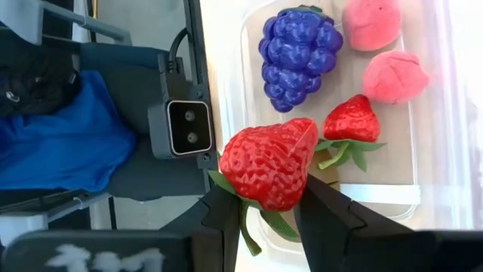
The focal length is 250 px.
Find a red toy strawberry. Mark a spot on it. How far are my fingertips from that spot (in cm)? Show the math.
Where the fingertips would meet: at (267, 180), depth ~ 10.9 cm
Red toy strawberry: at (351, 131), depth ~ 13.6 cm
Ahead = object depth - fingertip depth = 13.6 - 10.9 = 2.7 cm
Right of the fingertips ~ 4.9 cm
Down from the fingertips ~ -2.2 cm
Straight-line distance = sqrt(ahead**2 + right**2 + down**2) = sqrt(2.7**2 + 4.9**2 + (-2.2)**2) = 6.0 cm
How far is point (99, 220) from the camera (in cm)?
173.1
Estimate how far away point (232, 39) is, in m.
0.207
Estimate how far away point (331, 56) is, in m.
0.137
